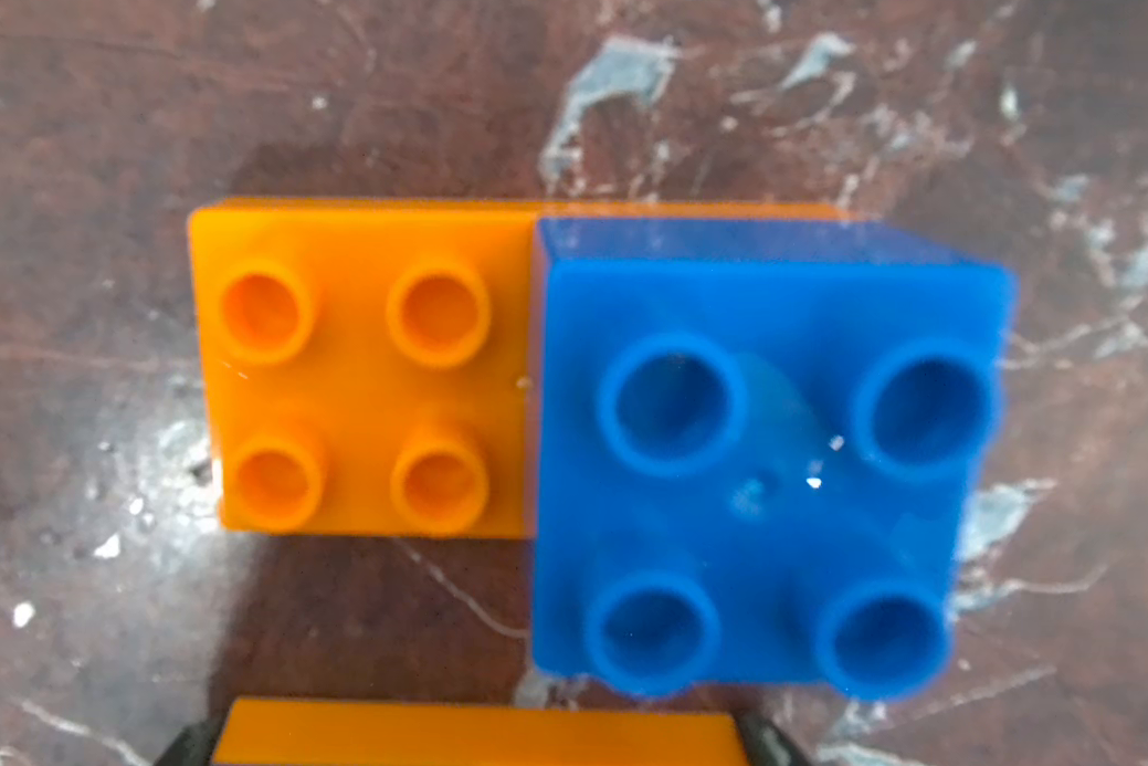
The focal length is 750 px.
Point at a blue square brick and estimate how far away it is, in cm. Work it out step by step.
Location: (767, 366)
Opposite edges: (532, 453), (979, 462)
Span in the image = sqrt((979 - 532)^2 + (462 - 453)^2) = 447 px
Physical span ≈ 2.9 cm
Distance from the camera = focal length * physical span / span in the image = 750 * 2.9 / 447 = 4.9 cm
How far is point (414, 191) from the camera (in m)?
0.078
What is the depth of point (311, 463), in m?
0.071
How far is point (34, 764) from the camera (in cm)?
10.0
